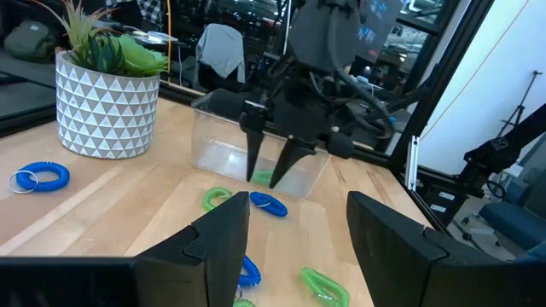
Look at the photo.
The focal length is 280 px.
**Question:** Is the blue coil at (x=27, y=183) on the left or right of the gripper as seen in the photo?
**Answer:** left

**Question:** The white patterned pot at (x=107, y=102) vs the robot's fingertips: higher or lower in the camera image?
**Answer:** higher

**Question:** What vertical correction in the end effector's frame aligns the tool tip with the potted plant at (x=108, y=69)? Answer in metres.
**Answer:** up 0.040 m

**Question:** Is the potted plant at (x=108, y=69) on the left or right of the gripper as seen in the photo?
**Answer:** left

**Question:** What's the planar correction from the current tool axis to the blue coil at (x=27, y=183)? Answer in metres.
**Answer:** left 0.287 m and down 0.077 m

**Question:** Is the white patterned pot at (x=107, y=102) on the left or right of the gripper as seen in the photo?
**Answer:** left

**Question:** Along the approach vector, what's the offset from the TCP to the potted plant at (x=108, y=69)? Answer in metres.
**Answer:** roughly 0.280 m

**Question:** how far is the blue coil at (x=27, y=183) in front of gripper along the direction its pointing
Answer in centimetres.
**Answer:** roughly 17.9 cm

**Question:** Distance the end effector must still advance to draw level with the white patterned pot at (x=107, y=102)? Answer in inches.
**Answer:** roughly 10.7 in

